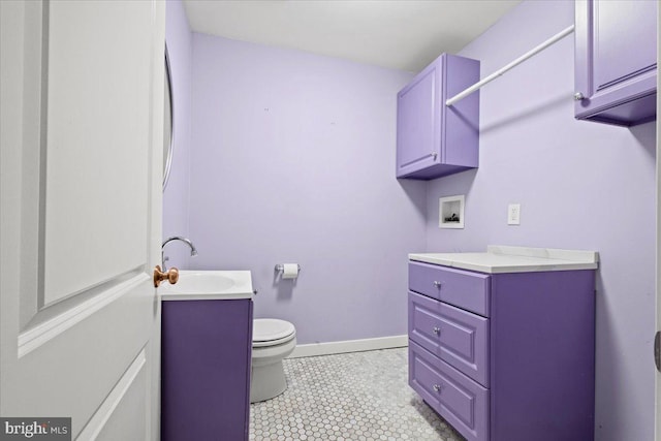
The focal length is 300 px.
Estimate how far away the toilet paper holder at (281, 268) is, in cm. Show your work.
Opposite edges: (274, 268), (300, 267)
Physical size ≈ 20.0 cm
Apparent size = √((300 − 274)² + (268 − 267)²) = 26 px
Depth = focal length × physical size ÷ apparent size = 300 × 20.0 ÷ 26 = 230.8 cm
